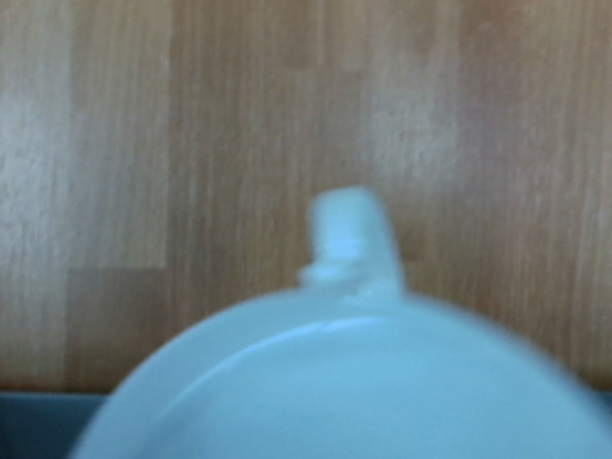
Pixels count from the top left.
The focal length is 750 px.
distance camera to point (561, 97) = 8 inches
estimated depth of point (442, 230) = 8 inches
camera depth of point (462, 55) = 8 inches
point (534, 40) depth (from camera) = 8 inches
depth at point (139, 334) = 9 inches
